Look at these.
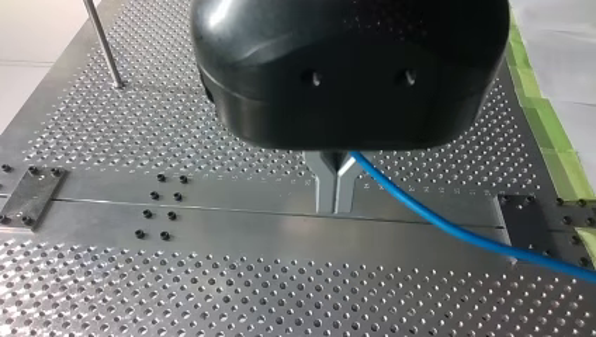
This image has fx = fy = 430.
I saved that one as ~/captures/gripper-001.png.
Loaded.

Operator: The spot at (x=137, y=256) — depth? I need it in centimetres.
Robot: Estimated at 49.8 centimeters.
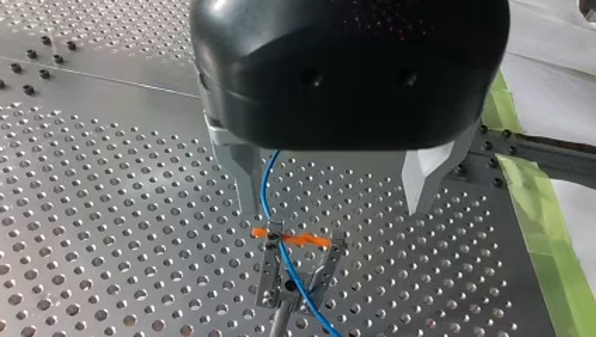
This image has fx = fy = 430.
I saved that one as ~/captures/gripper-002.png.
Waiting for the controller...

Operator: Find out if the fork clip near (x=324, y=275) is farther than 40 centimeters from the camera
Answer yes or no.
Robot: no
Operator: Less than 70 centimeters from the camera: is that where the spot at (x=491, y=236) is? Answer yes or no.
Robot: yes
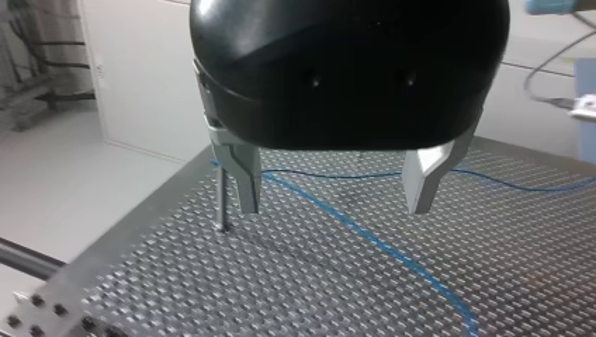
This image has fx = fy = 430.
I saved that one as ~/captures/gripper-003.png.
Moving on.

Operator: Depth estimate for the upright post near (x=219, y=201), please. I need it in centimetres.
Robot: Maybe 56.2 centimeters.
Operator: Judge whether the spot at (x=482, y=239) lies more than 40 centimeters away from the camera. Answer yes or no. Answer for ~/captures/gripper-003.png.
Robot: yes
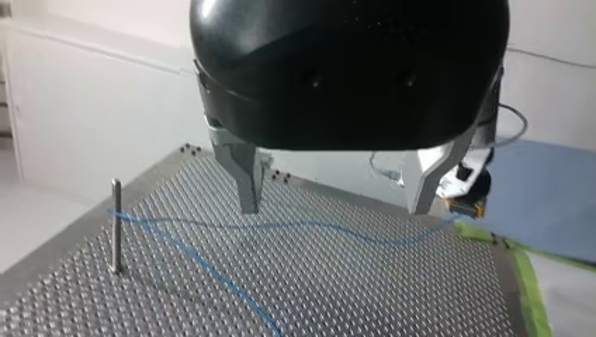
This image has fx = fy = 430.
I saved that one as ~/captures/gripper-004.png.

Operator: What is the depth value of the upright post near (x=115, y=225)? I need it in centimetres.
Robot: 62.4 centimeters or so.
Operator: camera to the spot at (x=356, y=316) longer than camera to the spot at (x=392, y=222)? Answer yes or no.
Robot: no
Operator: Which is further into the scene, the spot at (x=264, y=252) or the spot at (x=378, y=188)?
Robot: The farther one is the spot at (x=378, y=188).
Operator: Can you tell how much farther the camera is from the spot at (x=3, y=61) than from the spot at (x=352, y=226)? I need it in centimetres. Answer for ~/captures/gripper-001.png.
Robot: by 129.6 centimeters
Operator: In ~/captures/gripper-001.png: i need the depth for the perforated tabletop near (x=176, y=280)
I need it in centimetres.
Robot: Somewhere near 48.4 centimeters.
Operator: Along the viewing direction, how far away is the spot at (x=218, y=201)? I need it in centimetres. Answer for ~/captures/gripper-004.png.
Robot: Somewhere near 89.2 centimeters.
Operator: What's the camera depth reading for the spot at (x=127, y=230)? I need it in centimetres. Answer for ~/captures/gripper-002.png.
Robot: About 34.9 centimeters.
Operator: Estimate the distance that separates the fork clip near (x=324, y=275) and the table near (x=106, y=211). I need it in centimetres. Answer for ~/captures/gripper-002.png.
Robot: It comes to 24.1 centimeters.
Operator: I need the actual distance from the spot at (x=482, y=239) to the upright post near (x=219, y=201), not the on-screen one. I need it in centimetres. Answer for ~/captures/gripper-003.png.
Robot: About 38.0 centimeters, straight-line.
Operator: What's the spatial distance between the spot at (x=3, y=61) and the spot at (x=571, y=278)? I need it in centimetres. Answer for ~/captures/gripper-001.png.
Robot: I'd say 217.2 centimeters.
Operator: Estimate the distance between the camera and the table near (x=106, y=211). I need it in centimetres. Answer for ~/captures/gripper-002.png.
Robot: Depth: 35.7 centimeters.
